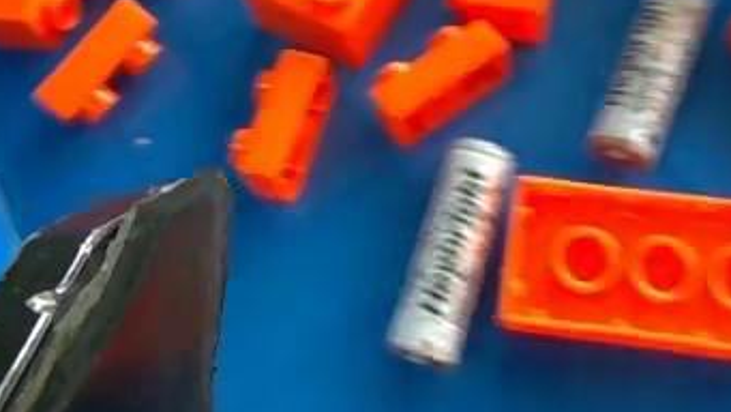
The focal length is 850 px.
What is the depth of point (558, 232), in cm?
16.0
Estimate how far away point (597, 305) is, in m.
0.154
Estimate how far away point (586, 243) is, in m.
0.159
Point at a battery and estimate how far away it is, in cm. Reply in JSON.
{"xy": [429, 322], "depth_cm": 15.8}
